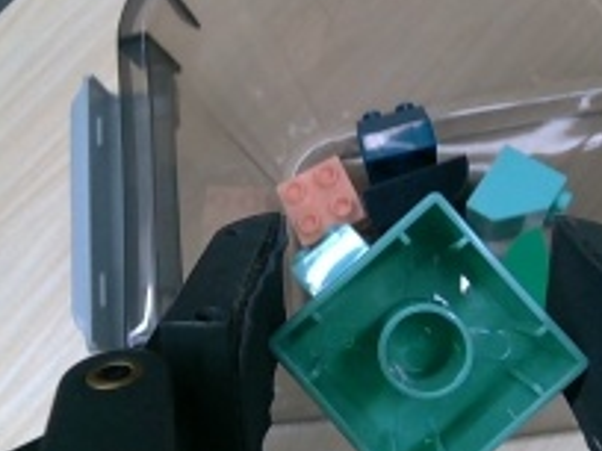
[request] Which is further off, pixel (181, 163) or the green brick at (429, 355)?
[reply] pixel (181, 163)
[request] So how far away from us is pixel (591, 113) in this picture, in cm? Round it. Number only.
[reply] 29
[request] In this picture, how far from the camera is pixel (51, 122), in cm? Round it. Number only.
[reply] 36
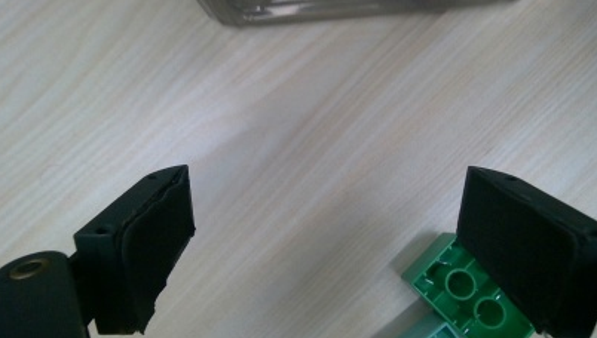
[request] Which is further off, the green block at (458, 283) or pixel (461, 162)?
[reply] pixel (461, 162)
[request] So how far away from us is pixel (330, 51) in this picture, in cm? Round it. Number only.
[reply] 19
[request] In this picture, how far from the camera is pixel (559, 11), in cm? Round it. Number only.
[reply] 18
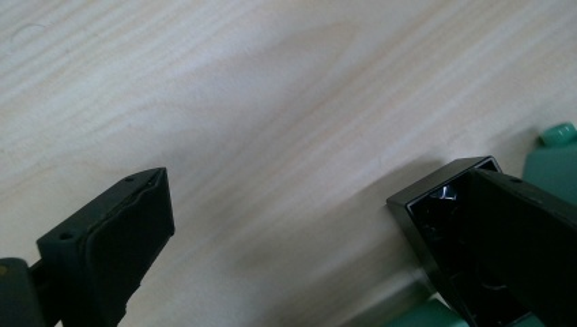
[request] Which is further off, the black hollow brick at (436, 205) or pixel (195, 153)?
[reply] pixel (195, 153)
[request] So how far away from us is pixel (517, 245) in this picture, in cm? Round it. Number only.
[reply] 7
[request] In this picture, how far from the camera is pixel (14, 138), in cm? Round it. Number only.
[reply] 12
